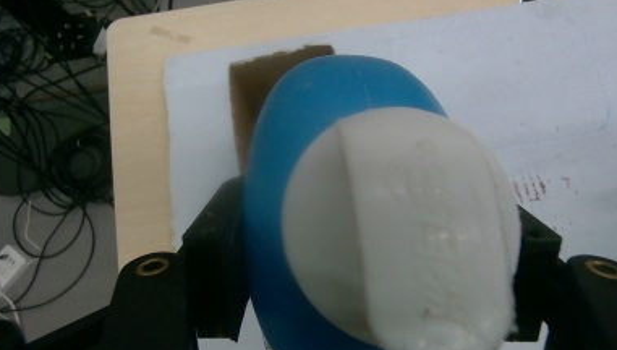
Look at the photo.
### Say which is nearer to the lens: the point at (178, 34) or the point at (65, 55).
the point at (178, 34)

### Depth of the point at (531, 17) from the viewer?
48.9 centimetres

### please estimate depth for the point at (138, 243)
47.4 centimetres

